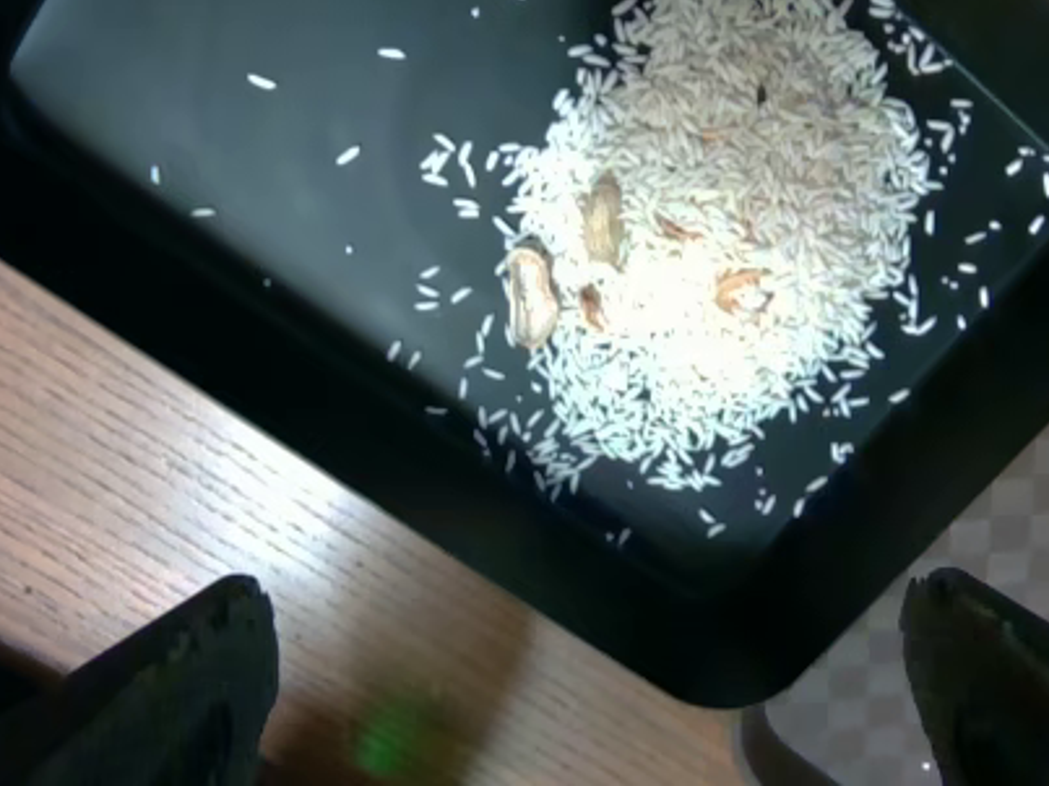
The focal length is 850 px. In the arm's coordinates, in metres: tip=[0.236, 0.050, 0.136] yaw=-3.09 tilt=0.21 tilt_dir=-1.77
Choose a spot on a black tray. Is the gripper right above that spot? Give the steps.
Black tray: pixel (14, 126)
Where the gripper would land: (555, 310)
Gap right in the picture ≈ -0.140 m
Gap up in the picture ≈ 0.049 m
Picture right, in the arm's axes = (cos(yaw), sin(yaw)) = (cos(-3.09), sin(-3.09)) = (-0.999, -0.052)
Picture up, in the arm's axes = (-sin(yaw), cos(yaw)) = (0.052, -0.999)
Move = gap right × picture right + gap up × picture up = -0.140 × (-0.999, -0.052) + 0.049 × (0.052, -0.999) = (0.142, -0.042) m
New position = tip + move = (0.236, 0.050) + (0.142, -0.042) = (0.378, 0.008) m
Length of the move = √(0.142² + (-0.042)²) = 0.148 m
Lined up (within 0.02 m)? 0.148 ≥ 0.02, so no
